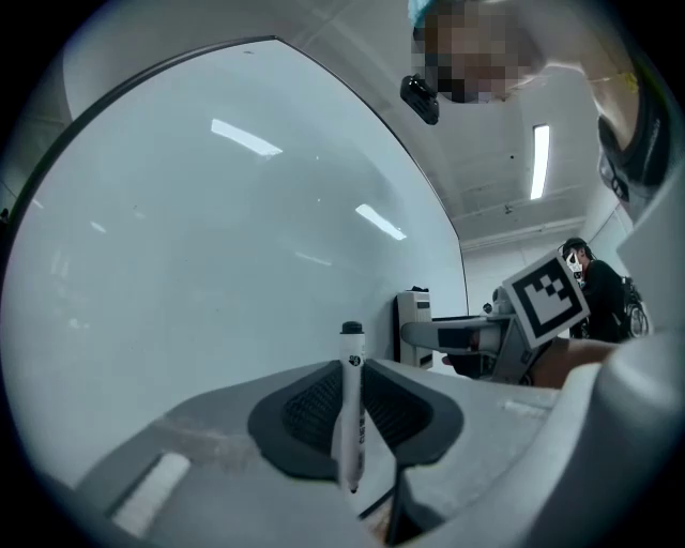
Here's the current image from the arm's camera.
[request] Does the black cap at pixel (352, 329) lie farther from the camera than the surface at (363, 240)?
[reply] No.
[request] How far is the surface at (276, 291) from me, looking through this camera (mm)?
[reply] 117mm.
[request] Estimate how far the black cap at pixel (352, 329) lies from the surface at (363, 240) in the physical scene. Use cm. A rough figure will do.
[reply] 12cm.
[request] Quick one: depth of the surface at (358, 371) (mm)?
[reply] 100mm.
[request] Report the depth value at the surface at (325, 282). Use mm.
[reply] 148mm.
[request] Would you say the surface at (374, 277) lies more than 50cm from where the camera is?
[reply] No.
